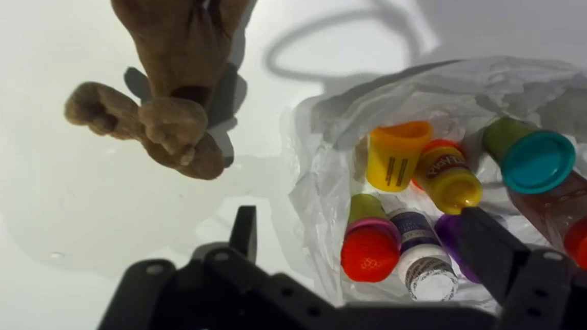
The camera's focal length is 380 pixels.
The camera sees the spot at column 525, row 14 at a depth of 29.1 cm.
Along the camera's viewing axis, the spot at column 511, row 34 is 29.8 cm out.
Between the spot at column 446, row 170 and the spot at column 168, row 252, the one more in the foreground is the spot at column 446, row 170.
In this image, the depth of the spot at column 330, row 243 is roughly 29.2 cm.
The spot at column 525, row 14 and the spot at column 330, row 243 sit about 23.0 cm from each other.
